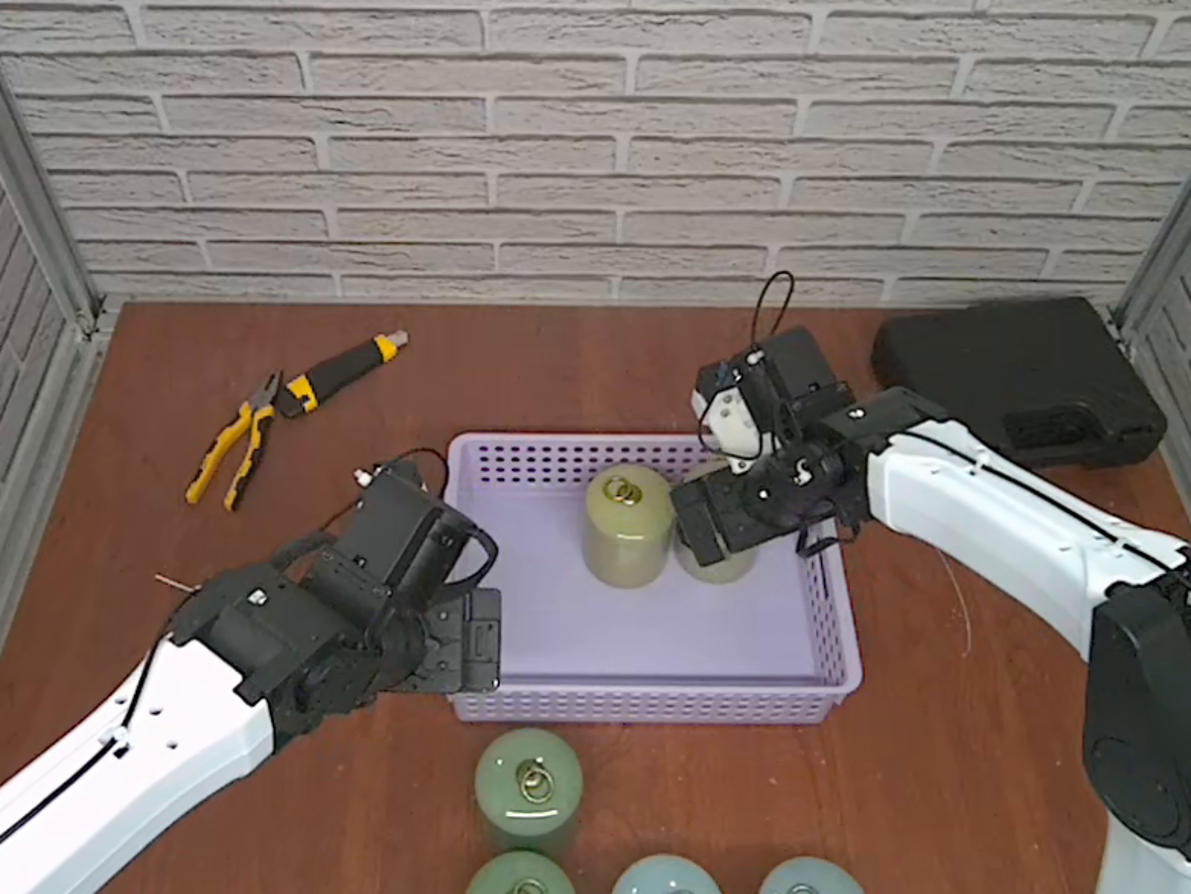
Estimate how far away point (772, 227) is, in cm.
118.5
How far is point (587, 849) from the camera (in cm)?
87.2
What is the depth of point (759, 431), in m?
0.78
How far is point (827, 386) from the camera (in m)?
0.75
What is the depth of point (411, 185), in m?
1.15
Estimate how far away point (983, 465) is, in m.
0.63
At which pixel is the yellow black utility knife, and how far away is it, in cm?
(302, 393), 112.8 cm
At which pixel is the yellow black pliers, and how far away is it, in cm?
(256, 410), 111.4 cm
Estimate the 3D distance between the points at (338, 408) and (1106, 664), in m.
0.80
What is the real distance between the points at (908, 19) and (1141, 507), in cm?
52.0
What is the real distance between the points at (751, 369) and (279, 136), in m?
0.58
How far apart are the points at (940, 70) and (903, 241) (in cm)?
21.0
